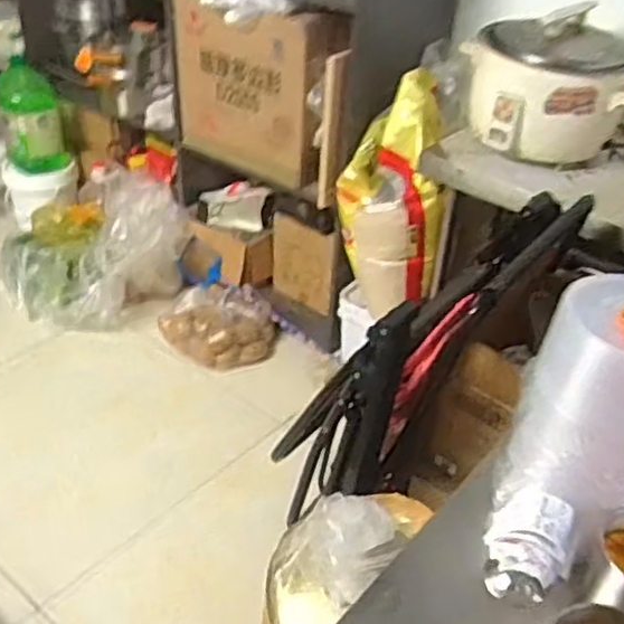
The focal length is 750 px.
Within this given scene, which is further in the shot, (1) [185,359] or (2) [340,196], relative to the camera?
(1) [185,359]

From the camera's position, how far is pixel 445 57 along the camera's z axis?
207.5 cm

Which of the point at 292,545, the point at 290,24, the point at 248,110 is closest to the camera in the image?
the point at 292,545

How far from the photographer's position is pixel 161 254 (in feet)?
7.733

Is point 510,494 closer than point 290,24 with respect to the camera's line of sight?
Yes

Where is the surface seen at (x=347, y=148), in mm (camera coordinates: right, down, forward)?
(92, -425, 1988)

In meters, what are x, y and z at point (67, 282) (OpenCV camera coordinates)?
(-0.768, -0.091, 2.362)

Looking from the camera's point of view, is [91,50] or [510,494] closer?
[510,494]

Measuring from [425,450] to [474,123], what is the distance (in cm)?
77.2

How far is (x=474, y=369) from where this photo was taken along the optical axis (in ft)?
4.401

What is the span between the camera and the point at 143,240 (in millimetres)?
2297

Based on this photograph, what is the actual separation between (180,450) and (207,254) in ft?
2.204

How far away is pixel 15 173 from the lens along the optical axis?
2685 millimetres

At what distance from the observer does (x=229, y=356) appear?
2.248 meters

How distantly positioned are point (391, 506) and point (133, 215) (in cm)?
139.5

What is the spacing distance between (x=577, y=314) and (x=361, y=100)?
132.5 cm

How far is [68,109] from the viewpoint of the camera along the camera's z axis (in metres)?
2.684

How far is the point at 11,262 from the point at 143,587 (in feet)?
3.954

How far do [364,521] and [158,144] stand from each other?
1.808 m

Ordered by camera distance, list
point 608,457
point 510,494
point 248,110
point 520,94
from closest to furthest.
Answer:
point 608,457 < point 510,494 < point 520,94 < point 248,110

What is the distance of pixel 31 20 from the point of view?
8.574ft

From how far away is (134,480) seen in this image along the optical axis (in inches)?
76.36

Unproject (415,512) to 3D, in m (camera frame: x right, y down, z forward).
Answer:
(0.178, 0.346, 1.263)
